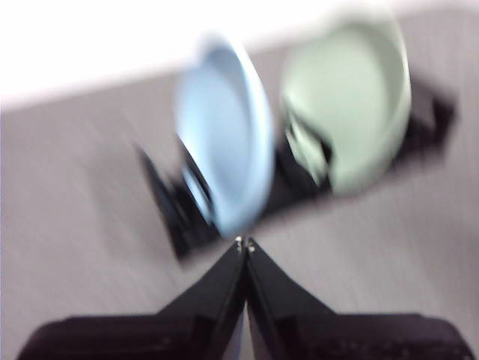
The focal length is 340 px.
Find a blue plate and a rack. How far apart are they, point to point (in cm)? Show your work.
Blue plate: pixel (225, 135), depth ≈ 41.7 cm
Rack: pixel (434, 121), depth ≈ 45.3 cm
Difference across the image ≈ 27.6 cm
Depth difference = 45.3 − 41.7 = 3.6 cm
Distance = √(difference across the image² + depth difference²) = √(27.6² + 3.6²) = 27.8 cm
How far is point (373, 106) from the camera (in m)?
0.414
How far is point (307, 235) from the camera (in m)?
0.416
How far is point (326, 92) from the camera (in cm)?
47.5
